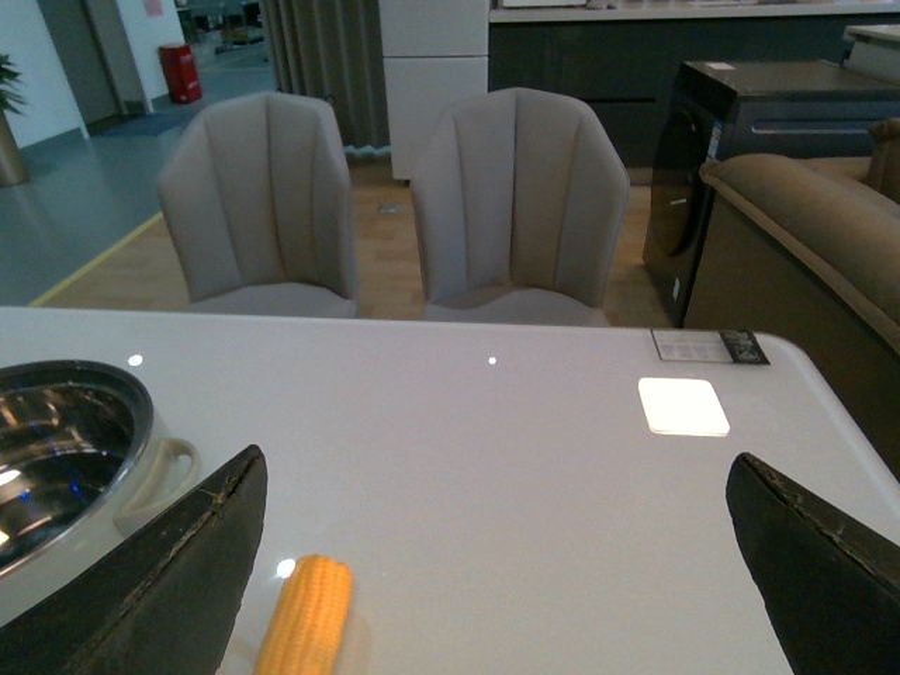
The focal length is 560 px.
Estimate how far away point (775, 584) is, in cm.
8.7
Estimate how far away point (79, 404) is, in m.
0.471
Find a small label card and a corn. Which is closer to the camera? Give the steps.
Small label card: pixel (677, 345), depth ≈ 75.5 cm
Corn: pixel (301, 643), depth ≈ 36.0 cm
Compare the depths: 36.0 < 75.5
Answer: corn
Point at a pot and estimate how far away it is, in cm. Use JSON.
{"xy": [92, 464], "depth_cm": 48.4}
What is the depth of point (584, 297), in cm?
125.1
